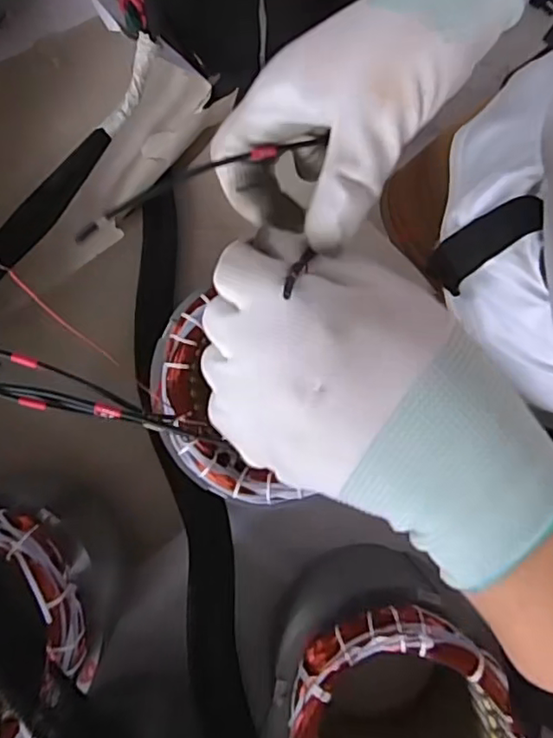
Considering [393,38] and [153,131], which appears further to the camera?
[153,131]

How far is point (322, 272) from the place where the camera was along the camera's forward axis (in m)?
0.21

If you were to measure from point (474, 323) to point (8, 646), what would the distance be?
0.37 meters

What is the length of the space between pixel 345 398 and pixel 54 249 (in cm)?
37.4

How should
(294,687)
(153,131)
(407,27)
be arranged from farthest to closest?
(153,131), (294,687), (407,27)

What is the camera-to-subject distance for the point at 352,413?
7.95 inches

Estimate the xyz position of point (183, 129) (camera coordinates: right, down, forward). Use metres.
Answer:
(-0.082, -0.212, 0.459)

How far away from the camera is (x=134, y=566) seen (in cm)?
49.9

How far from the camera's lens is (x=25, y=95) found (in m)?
0.51

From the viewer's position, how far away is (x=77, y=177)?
460mm

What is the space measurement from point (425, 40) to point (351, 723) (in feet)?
1.65

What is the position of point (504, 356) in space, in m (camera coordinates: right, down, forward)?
(0.165, -0.019, 0.448)

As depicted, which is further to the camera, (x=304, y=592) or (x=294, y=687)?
(x=304, y=592)

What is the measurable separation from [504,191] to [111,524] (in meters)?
0.39

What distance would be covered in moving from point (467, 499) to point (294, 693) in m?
0.23

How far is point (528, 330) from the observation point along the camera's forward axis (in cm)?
40.5

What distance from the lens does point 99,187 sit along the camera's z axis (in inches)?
18.90

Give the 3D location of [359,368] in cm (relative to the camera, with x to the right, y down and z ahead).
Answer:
(2.6, -0.4, 19.6)

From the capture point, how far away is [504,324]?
0.42 m

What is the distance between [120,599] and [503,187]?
41.4 cm

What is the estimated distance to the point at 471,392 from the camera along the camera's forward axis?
206mm

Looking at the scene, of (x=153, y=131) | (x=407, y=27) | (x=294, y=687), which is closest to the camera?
(x=407, y=27)
